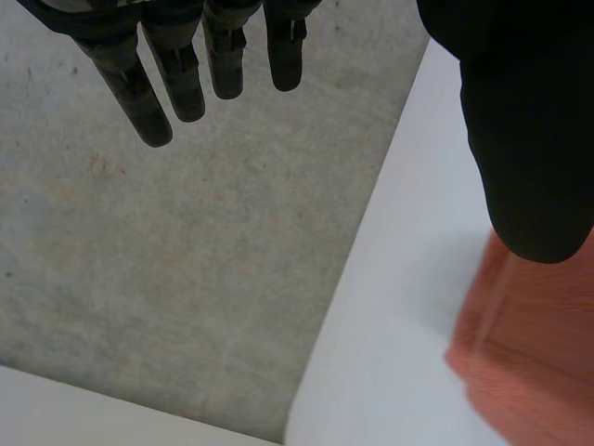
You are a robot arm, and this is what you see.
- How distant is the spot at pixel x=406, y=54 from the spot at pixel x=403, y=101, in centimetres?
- 8.0 centimetres
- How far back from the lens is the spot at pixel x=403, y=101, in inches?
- 24.1 inches
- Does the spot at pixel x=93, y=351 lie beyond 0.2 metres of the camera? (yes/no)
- yes
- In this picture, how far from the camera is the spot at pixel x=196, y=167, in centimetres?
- 56.1 centimetres
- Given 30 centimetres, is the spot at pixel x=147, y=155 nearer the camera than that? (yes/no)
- no
